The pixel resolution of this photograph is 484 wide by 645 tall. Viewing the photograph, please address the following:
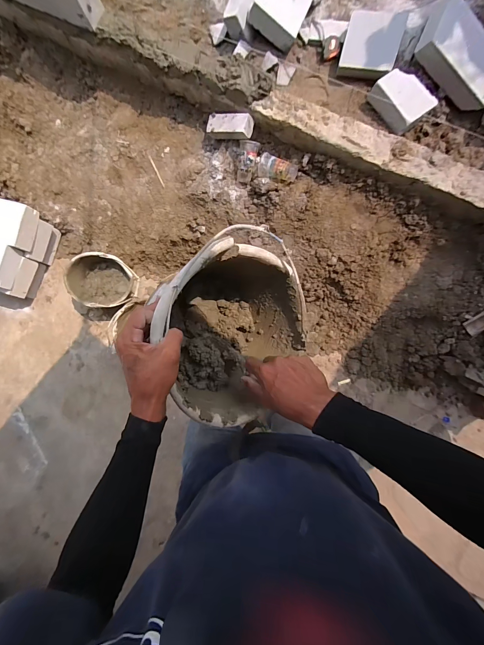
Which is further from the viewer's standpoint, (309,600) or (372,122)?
(372,122)

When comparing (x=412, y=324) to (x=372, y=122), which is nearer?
(x=372, y=122)

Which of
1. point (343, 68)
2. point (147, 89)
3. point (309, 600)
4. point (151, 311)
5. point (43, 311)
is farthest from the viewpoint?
point (43, 311)

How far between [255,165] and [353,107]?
381 millimetres

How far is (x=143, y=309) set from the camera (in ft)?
1.167

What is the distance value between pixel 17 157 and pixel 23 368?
986 millimetres

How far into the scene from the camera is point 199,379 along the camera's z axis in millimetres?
531

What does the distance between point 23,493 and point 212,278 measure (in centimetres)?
136.7

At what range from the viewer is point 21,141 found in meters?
1.299

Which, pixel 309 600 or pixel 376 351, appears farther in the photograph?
pixel 376 351

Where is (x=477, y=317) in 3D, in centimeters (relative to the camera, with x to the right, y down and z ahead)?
(88.4, -1.8, 117.8)

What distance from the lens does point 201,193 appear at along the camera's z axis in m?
1.223

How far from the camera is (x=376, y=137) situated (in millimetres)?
1060

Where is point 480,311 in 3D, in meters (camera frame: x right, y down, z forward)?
(0.896, -0.042, 1.182)

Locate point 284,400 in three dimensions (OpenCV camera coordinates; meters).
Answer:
(0.057, 0.109, 0.410)

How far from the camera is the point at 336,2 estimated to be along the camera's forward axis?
107.8 cm

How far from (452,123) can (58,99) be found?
1600 millimetres

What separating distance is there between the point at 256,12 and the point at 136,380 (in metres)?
1.285

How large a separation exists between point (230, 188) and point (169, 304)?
1008 mm

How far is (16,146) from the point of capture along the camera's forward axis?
130.3 cm

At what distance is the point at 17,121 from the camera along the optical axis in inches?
50.51

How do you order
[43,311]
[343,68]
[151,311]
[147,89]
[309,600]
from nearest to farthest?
[309,600] → [151,311] → [343,68] → [147,89] → [43,311]

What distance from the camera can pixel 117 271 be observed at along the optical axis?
128.5 centimetres
